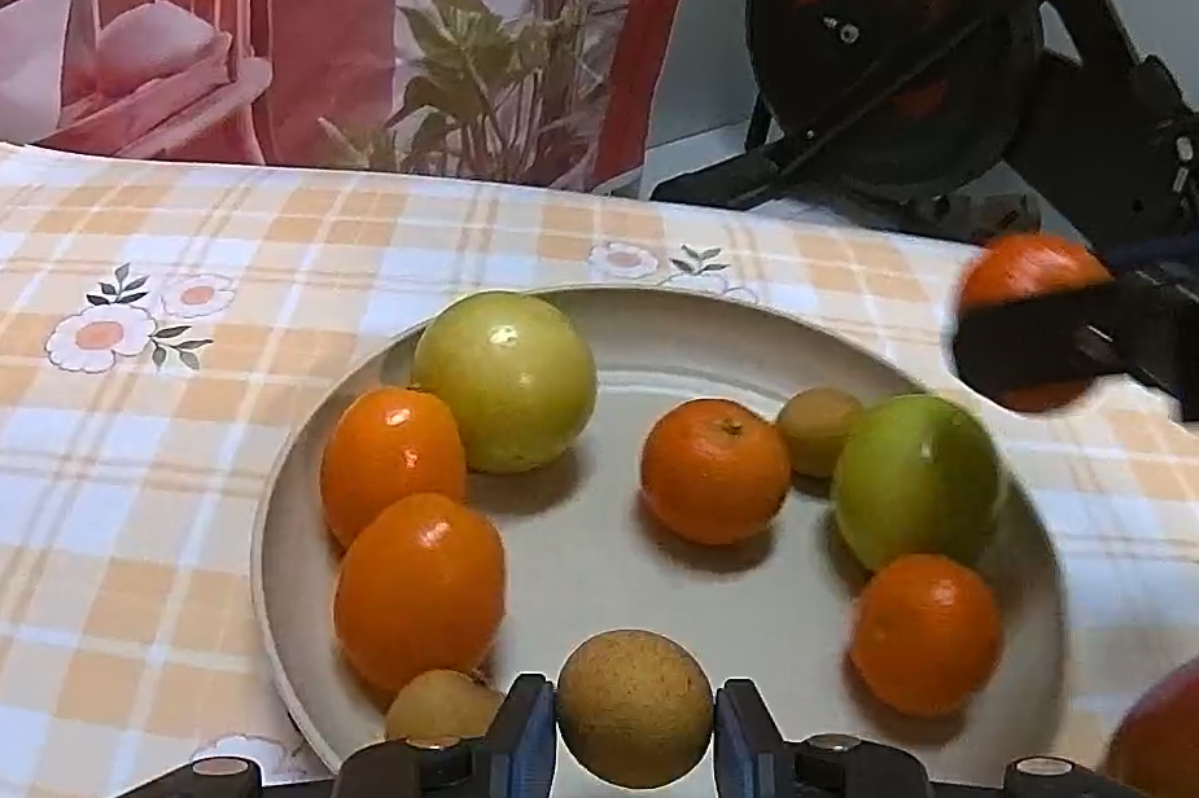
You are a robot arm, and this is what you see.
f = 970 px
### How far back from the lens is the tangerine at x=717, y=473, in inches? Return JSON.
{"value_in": 9.2}

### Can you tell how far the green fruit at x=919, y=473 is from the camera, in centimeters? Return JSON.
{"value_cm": 22.9}

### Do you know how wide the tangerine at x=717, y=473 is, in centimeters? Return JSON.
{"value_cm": 3.7}

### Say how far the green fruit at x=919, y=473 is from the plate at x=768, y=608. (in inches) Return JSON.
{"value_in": 2.0}

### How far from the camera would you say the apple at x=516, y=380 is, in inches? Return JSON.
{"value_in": 9.3}

